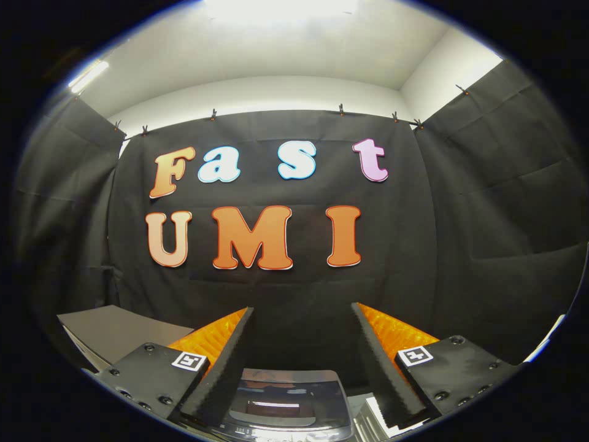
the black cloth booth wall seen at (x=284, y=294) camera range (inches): 33.2
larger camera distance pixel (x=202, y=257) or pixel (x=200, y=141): pixel (x=200, y=141)
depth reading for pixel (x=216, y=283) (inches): 33.2
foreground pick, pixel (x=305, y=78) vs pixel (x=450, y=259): pixel (x=450, y=259)
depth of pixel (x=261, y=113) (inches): 40.9
